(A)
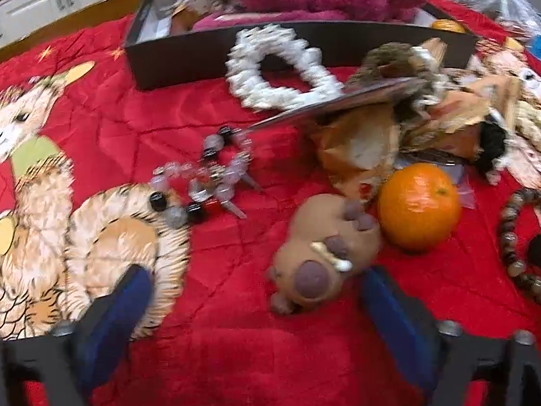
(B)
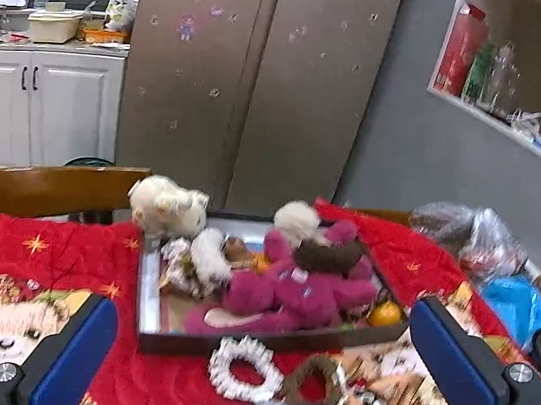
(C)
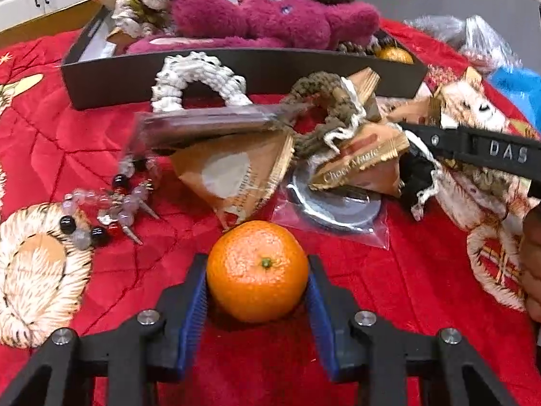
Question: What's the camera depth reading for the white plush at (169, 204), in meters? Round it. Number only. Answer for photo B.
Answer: 0.39

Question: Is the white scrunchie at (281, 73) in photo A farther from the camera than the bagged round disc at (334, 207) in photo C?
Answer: yes

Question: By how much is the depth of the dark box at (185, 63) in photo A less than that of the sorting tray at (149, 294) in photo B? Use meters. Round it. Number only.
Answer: 0.18

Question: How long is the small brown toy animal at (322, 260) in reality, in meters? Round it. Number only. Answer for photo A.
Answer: 0.04

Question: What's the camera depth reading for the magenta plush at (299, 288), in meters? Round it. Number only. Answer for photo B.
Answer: 0.37

